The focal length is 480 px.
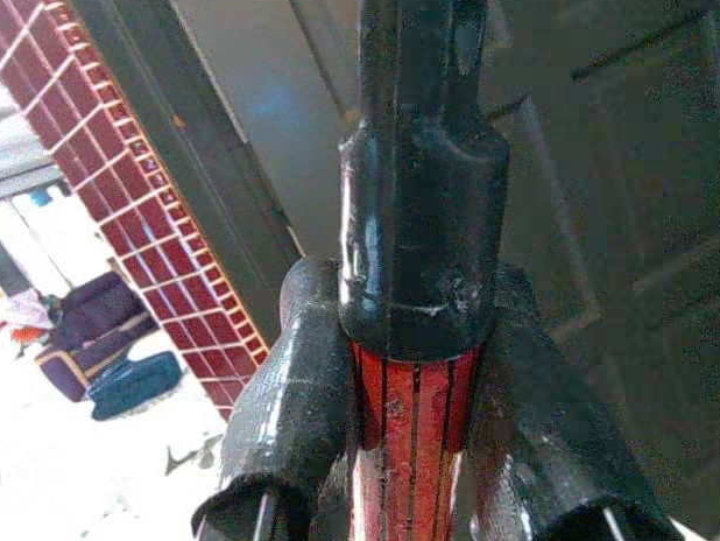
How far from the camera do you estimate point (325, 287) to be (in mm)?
83

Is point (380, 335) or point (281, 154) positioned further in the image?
point (281, 154)

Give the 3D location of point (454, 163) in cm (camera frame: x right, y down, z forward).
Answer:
(1.2, -1.3, 5.8)

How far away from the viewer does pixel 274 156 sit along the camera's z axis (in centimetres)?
57.4

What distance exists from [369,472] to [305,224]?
52.4 centimetres

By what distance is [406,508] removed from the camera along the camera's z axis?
9.0cm

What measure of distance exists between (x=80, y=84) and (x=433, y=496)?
57.0 cm

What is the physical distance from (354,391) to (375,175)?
33mm

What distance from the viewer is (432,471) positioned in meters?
0.082

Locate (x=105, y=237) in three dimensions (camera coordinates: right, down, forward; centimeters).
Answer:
(-31.3, -4.1, 58.7)

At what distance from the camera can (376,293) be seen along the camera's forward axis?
0.211ft

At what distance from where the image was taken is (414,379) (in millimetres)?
69

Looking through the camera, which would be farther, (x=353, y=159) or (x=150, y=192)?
(x=150, y=192)

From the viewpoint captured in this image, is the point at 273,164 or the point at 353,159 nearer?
the point at 353,159

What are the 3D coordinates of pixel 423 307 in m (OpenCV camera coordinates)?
(0.008, 0.005, 0.063)

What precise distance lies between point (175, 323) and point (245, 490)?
0.581 meters

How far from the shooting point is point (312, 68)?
1.844ft

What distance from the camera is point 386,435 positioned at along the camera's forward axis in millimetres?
77

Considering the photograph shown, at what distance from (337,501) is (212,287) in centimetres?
50.4

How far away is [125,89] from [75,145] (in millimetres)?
104

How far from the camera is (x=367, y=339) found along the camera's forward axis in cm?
6.8
